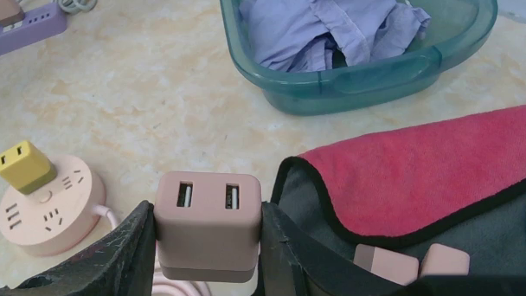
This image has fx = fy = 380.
In a Cartesian frame with y pointing up over the image, would subtracting the y of the yellow plug from the y of the socket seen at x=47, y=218 give a positive or negative number?
[a] negative
[b] positive
-> a
If the wrist turned the camera toward the yellow plug, would it be turning left or right?
[a] left
[b] right
-> a
